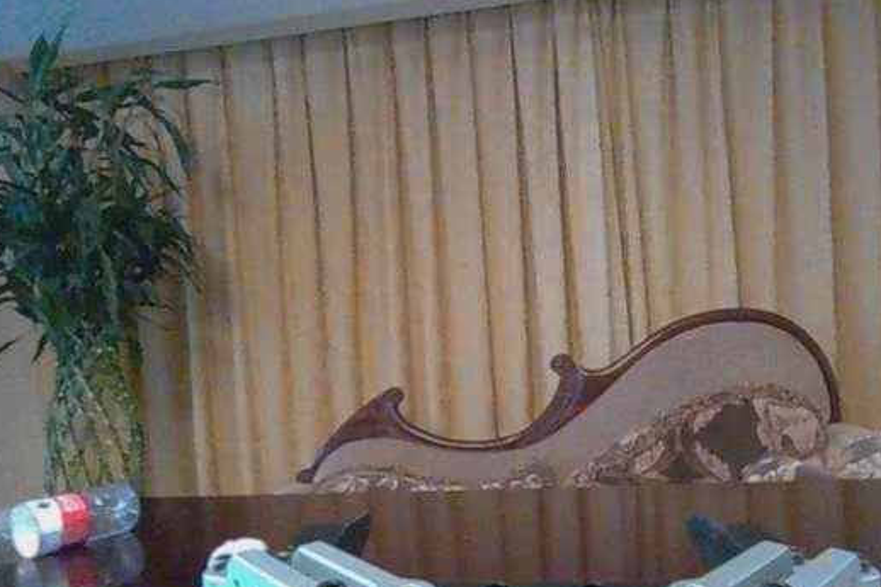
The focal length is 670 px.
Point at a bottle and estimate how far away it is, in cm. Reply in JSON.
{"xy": [46, 524], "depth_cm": 73.5}
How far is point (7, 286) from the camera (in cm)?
208.6
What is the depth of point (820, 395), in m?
1.945
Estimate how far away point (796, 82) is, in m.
2.460
